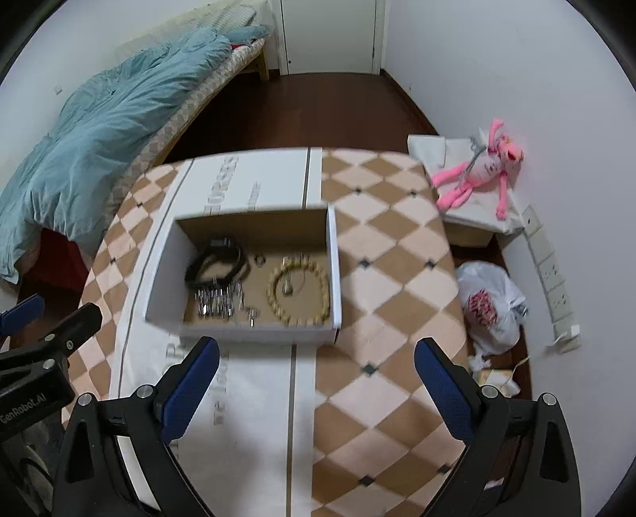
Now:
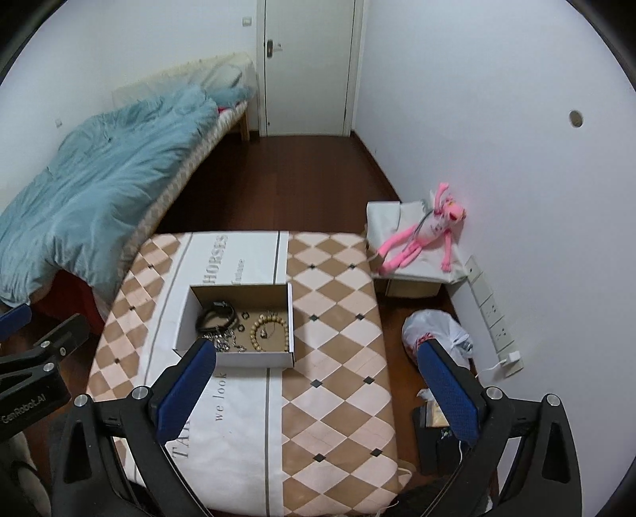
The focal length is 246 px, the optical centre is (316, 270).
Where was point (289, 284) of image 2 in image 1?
[330, 209]
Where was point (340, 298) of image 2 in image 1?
[402, 236]
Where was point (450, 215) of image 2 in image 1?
[508, 154]
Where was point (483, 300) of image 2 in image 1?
[542, 258]
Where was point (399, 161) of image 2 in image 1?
[439, 97]
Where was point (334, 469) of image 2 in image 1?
[386, 494]
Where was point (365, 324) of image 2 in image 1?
[439, 275]
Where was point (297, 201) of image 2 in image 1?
[326, 135]
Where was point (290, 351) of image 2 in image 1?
[336, 323]
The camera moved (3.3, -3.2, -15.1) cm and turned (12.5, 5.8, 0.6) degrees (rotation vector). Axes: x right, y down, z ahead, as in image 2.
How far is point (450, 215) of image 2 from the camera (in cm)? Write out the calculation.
Same point in image 1: (508, 154)
Lens distortion: too large to triangulate
Depth by eye ~ 76.2 cm
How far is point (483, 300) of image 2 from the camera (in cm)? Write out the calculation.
Same point in image 1: (542, 258)
Lens distortion: too large to triangulate
Depth by eye ~ 69.6 cm
